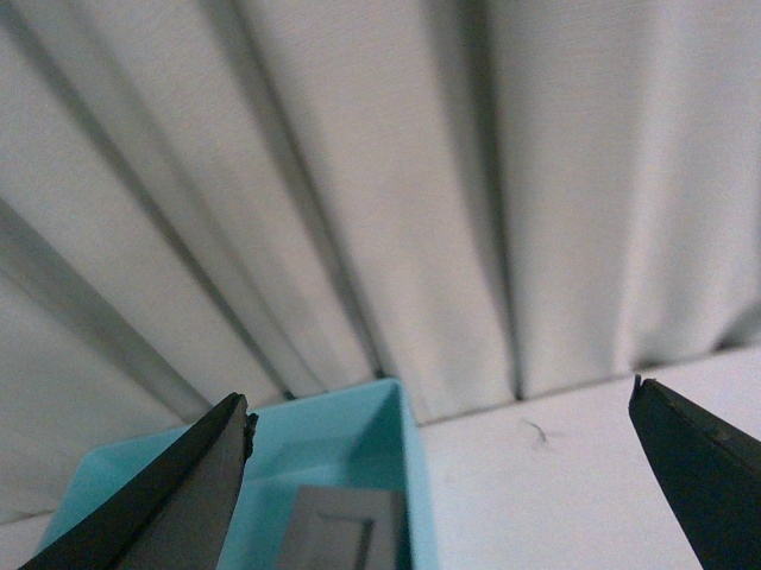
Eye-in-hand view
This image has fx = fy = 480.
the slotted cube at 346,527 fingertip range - 10 in.
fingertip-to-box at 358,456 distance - 14 in.
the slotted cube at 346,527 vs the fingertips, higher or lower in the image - Lower.
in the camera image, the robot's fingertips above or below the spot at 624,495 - Above.
